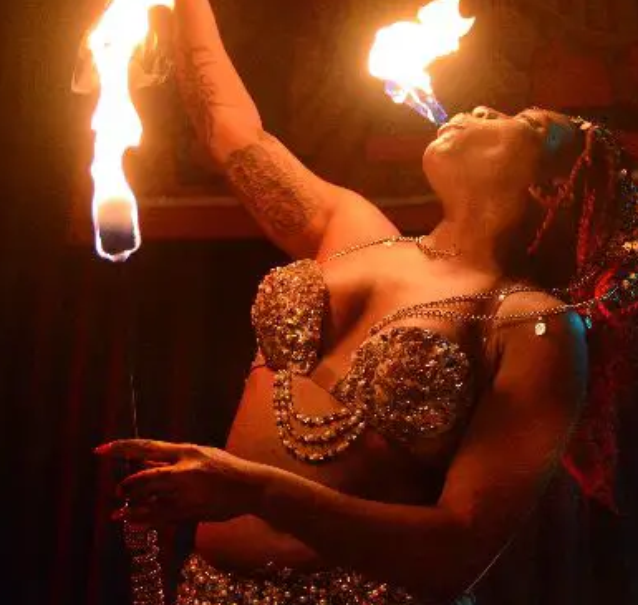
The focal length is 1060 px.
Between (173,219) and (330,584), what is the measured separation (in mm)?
1616

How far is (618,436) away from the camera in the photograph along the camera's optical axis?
2728mm

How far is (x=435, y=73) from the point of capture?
2941mm

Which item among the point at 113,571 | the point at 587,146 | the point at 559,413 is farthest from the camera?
the point at 113,571

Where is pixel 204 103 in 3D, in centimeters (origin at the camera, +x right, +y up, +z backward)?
(-23, 40, -212)

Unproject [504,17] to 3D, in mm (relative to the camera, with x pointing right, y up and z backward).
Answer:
(535, 822, -2992)

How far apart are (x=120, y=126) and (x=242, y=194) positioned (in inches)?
11.4

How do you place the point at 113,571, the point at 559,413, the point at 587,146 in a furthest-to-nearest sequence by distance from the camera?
the point at 113,571
the point at 587,146
the point at 559,413

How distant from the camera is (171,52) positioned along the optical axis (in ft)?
7.11

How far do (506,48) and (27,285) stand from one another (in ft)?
5.14

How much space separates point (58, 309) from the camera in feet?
10.4

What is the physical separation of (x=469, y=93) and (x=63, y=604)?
1.78 metres

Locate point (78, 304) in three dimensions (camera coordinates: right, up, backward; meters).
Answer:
(-0.71, 0.00, -3.16)

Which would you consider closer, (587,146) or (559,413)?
(559,413)

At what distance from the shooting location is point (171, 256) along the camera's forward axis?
124 inches

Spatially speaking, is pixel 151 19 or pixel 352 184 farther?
pixel 352 184

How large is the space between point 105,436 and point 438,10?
1553 mm

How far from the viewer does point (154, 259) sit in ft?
10.4

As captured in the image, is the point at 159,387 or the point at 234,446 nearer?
the point at 234,446

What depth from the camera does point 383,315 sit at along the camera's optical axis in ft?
5.98

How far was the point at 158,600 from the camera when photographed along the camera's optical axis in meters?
1.78

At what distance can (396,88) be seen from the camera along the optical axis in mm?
2201

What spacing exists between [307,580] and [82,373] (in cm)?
159
